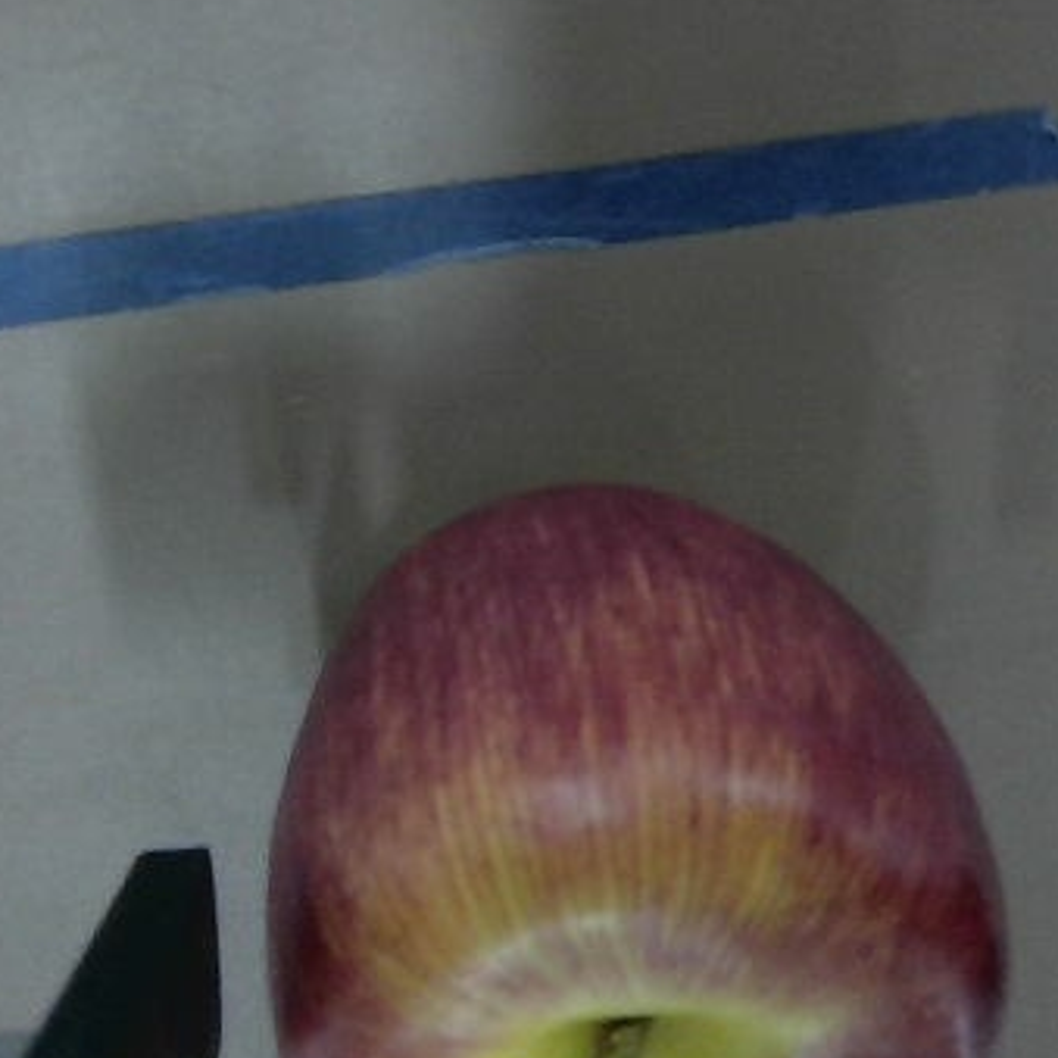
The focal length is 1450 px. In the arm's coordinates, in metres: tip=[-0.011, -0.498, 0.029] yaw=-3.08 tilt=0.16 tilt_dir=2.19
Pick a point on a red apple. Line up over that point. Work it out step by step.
Red apple: at (628, 816)
Spot straight below the gripper: (648, 874)
Gap right in the image ≈ -0.006 m
Gap up in the image ≈ 0.024 m
Image right, in the arm's axes = (cos(yaw), sin(yaw)) = (cos(-3.08), sin(-3.08)) = (-0.998, -0.062)
Image up, in the arm's axes = (-sin(yaw), cos(yaw)) = (0.062, -0.998)
Move = gap right × image right + gap up × image up = -0.006 × (-0.998, -0.062) + 0.024 × (0.062, -0.998) = (0.007, -0.024) m
Goal = tip + move = (-0.011, -0.498) + (0.007, -0.024) = (-0.004, -0.522) m
Length of the move = √(0.007² + (-0.024)²) = 0.025 m
Lined up before moving (within 0.02 m)? 0.025 ≥ 0.02, so no
